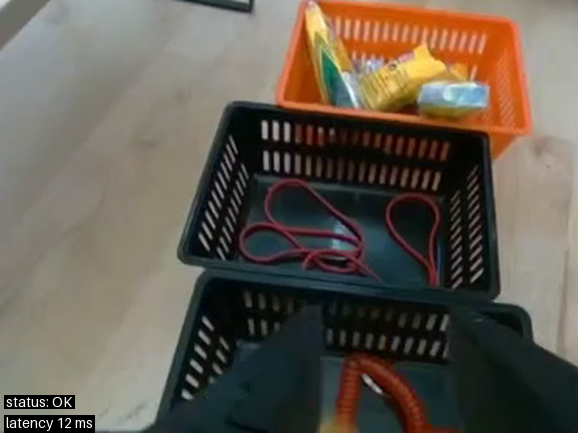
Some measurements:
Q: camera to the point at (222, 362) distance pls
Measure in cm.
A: 25.4
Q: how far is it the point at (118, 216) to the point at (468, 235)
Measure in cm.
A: 21.3
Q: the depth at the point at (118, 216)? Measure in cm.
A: 32.7
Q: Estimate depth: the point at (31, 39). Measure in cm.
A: 43.0
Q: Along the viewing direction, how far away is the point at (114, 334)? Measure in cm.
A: 28.1
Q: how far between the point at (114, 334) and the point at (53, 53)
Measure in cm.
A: 25.4
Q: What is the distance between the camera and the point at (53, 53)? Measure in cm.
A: 42.0
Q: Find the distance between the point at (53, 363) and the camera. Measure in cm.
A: 27.3
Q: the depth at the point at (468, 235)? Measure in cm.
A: 27.2
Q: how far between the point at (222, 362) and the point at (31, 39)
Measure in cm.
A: 32.8
